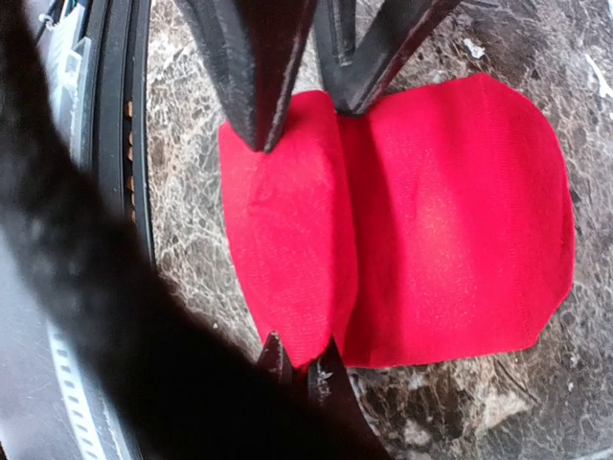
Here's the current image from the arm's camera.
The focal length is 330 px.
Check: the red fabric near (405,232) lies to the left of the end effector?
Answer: No
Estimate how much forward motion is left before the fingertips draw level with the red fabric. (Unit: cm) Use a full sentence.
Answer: Along the gripper's pointing direction, the red fabric lies ahead of the fingertips by 2.2 cm.
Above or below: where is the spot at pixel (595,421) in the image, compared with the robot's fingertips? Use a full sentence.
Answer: In the image, the spot at pixel (595,421) is below the robot's fingertips.
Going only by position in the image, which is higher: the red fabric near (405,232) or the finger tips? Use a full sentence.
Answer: In the image, the red fabric near (405,232) appears higher than the finger tips.
